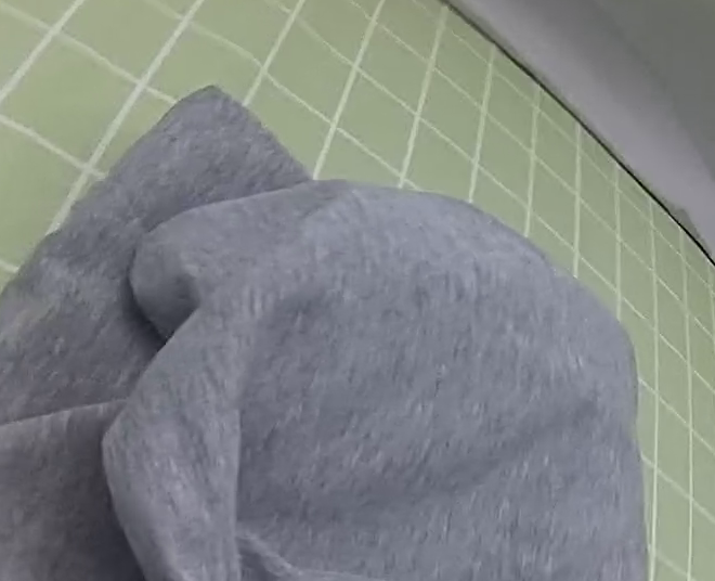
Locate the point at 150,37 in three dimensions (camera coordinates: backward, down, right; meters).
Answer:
(-0.291, -0.099, -0.076)

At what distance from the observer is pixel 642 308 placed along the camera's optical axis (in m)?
0.455

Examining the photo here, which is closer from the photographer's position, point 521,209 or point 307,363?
point 307,363

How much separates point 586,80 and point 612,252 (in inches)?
4.79

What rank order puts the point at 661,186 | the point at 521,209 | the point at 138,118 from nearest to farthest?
1. the point at 138,118
2. the point at 521,209
3. the point at 661,186

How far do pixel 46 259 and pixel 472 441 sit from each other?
118 mm

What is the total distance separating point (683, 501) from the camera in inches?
15.84

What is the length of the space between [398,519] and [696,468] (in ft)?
0.990

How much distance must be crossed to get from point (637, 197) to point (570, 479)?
0.342 m

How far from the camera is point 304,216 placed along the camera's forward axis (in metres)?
0.197

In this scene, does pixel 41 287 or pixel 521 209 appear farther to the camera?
pixel 521 209

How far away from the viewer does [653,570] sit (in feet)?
1.175

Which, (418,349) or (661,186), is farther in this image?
(661,186)

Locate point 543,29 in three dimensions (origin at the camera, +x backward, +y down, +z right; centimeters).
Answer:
(-48.0, -16.8, 11.5)

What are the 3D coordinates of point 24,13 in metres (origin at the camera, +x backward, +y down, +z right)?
(-0.259, -0.104, -0.114)

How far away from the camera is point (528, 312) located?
0.218 meters

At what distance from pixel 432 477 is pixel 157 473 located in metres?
0.081

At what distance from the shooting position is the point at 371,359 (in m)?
0.190

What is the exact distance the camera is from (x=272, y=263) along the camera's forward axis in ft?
0.588

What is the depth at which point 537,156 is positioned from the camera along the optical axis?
17.44 inches

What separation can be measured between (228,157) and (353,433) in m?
0.095

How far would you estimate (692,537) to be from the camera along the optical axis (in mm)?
396

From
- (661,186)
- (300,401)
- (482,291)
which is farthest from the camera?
(661,186)
